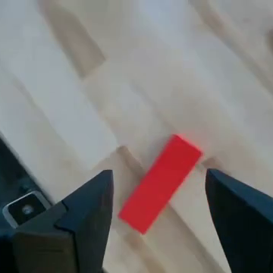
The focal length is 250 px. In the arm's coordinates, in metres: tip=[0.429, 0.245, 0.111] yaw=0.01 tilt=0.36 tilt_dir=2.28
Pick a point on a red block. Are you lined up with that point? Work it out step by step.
Red block: pixel (161, 184)
Spot straight below the gripper: (180, 149)
Error right in the picture ≈ -0.016 m
Error up in the picture ≈ -0.032 m
Picture right, in the arm's axes = (cos(yaw), sin(yaw)) = (cos(0.01), sin(0.01)) = (1.000, 0.010)
Picture up, in the arm's axes = (-sin(yaw), cos(yaw)) = (-0.010, 1.000)
Move = error right * picture right + error up * picture up = -0.016 * (1.000, 0.010) + (-0.032) * (-0.010, 1.000) = (-0.016, -0.032) m
New position = tip + move = (0.429, 0.245) + (-0.016, -0.032) = (0.413, 0.213) m
Distance to move = sqrt((-0.016)^2 + (-0.032)^2) = 0.036 m
Lined up (within 0.02 m)? 0.036 >= 0.02, so no
